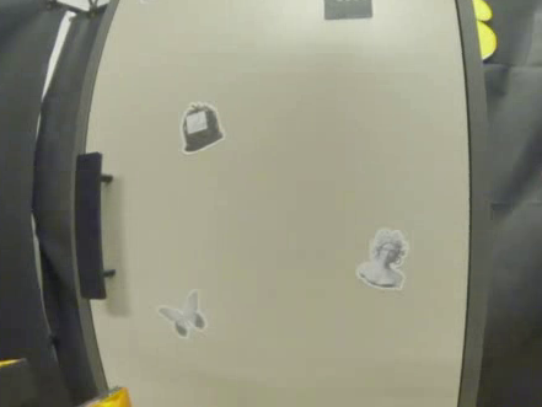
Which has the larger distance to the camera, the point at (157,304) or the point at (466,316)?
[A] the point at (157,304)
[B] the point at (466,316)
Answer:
A
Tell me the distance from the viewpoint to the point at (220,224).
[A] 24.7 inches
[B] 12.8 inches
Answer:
B
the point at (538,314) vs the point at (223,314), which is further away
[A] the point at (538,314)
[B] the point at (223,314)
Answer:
A
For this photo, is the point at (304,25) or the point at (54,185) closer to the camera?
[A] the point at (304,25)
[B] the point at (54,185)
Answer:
A
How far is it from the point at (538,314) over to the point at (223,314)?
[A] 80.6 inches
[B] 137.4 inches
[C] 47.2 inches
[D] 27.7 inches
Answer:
D
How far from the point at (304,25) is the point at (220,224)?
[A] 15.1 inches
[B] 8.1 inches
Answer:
B
